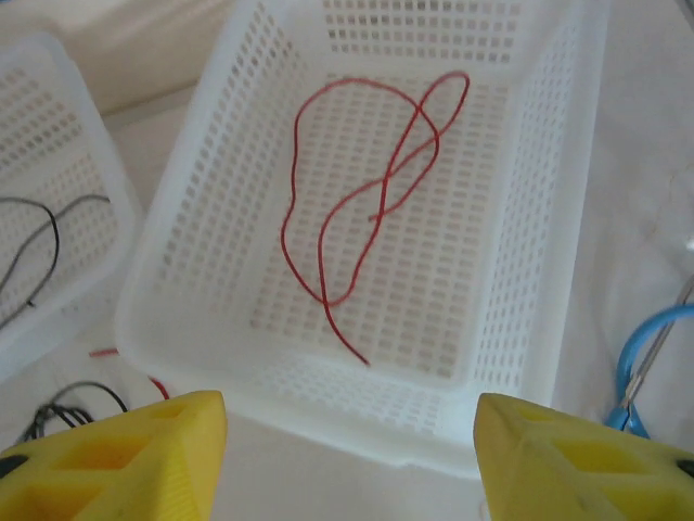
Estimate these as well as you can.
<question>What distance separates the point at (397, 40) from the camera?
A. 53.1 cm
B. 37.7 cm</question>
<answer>B.</answer>
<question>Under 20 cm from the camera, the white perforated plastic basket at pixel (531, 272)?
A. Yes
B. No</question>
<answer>B.</answer>
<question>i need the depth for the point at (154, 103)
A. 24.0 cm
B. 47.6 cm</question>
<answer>B.</answer>
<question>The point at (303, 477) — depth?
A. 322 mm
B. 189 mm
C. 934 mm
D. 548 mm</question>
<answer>A.</answer>
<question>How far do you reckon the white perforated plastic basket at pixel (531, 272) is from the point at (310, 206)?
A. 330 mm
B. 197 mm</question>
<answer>B.</answer>
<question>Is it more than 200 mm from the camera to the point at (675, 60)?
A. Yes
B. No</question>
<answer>A.</answer>
